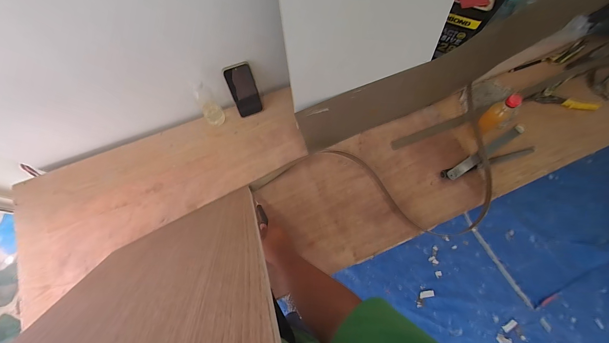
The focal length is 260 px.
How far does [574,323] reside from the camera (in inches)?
41.36

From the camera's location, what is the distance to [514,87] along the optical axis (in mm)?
859

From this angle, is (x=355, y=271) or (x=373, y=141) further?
(x=355, y=271)

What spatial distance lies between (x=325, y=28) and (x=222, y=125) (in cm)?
42.4

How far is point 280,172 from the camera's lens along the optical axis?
762 mm

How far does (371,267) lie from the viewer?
1244 millimetres

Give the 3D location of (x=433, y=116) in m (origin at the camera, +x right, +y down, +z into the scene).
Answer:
(0.417, -0.178, 0.836)

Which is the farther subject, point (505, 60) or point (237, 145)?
point (505, 60)

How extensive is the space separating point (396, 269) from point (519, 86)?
880 millimetres

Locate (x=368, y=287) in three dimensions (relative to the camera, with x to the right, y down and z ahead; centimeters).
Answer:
(29.0, 52.6, 116.9)

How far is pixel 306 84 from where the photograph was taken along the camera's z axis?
678 mm

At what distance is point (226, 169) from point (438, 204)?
24.35 inches

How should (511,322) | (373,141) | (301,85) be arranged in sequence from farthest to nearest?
(511,322) > (373,141) > (301,85)

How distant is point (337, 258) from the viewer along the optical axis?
2.247ft

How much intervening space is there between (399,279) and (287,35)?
1.139 metres

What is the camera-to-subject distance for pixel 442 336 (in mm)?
1114

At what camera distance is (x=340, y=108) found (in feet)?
2.471

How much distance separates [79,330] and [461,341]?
133.9 cm

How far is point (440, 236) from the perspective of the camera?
1.266 metres

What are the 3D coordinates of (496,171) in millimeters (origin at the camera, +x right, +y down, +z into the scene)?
(557, 0, 750)

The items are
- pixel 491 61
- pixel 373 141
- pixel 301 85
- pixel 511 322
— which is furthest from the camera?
pixel 511 322

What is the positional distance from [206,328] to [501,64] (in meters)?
1.122

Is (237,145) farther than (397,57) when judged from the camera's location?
Yes
